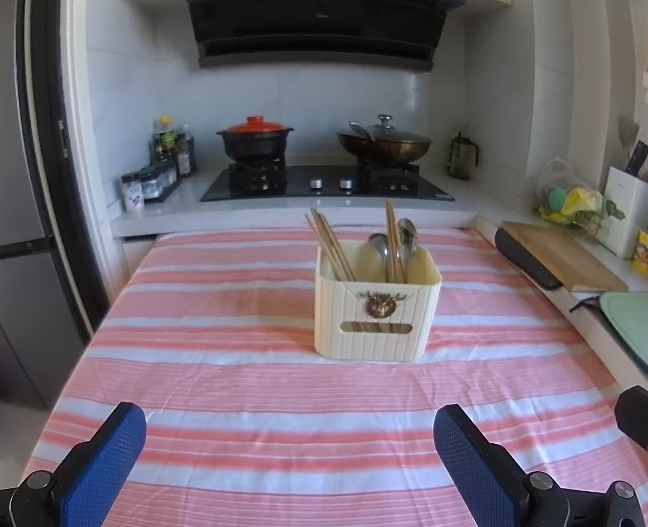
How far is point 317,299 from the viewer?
438 millimetres

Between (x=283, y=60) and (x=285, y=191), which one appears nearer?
(x=285, y=191)

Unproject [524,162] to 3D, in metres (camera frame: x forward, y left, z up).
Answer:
(0.959, -0.658, 0.346)

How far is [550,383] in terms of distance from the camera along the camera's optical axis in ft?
1.361

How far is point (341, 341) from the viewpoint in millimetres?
449

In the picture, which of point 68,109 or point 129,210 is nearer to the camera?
point 68,109

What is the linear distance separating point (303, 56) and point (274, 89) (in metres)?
0.189

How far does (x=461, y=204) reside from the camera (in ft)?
3.234

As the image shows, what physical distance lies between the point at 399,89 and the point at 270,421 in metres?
1.335

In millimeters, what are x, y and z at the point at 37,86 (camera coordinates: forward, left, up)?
(539, 666, 470)

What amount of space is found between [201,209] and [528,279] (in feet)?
2.726

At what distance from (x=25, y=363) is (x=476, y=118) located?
2.023 metres

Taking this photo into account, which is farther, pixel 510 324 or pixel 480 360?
pixel 510 324

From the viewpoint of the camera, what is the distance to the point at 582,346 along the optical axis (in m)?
0.488

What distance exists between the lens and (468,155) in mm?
1270

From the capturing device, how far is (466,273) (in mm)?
702

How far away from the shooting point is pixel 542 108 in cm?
86.6

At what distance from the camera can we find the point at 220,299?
0.578m

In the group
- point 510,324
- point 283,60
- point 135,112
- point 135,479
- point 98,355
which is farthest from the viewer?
point 283,60

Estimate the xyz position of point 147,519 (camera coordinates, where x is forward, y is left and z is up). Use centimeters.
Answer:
(23.1, 16.7, -24.4)

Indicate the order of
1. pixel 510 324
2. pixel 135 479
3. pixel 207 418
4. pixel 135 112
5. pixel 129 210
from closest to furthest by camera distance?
pixel 135 479
pixel 207 418
pixel 510 324
pixel 129 210
pixel 135 112

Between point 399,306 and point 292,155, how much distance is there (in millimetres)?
1082

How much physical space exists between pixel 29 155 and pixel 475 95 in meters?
1.536
